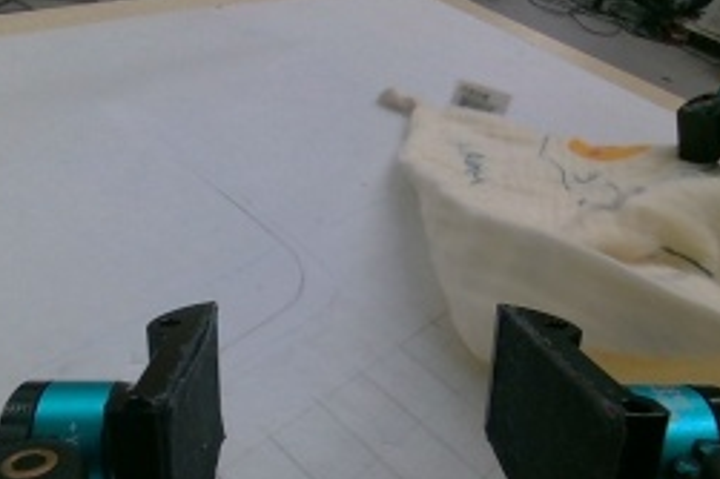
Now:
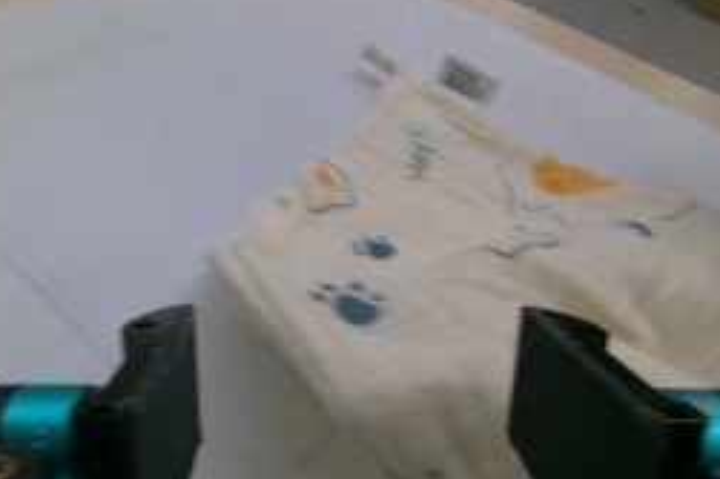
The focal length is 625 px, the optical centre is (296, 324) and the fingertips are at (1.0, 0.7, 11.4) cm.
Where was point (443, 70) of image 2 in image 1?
[455, 94]
